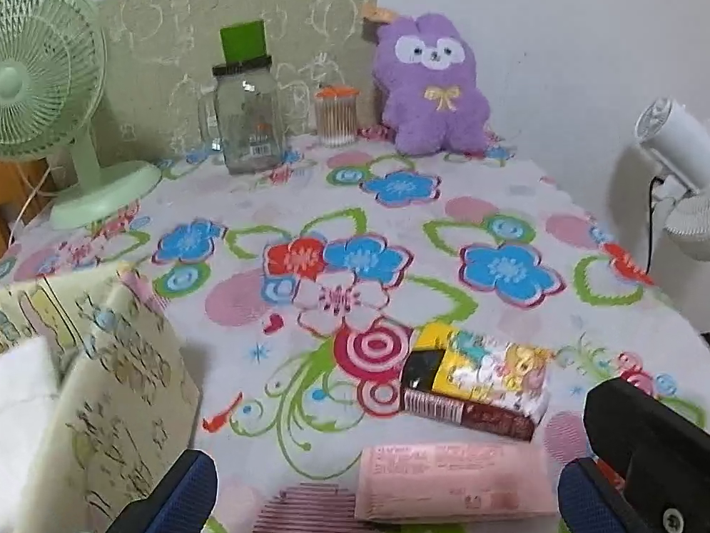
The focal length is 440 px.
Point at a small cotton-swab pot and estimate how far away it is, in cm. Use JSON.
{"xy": [336, 119], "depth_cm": 52.5}
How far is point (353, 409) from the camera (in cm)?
23.5
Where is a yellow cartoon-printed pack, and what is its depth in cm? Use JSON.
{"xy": [481, 384], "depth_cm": 21.6}
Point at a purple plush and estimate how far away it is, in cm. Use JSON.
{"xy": [431, 83], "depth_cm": 46.9}
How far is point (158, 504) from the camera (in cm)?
8.4
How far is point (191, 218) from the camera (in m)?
0.416
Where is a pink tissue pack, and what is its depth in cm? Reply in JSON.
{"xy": [452, 480], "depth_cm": 18.9}
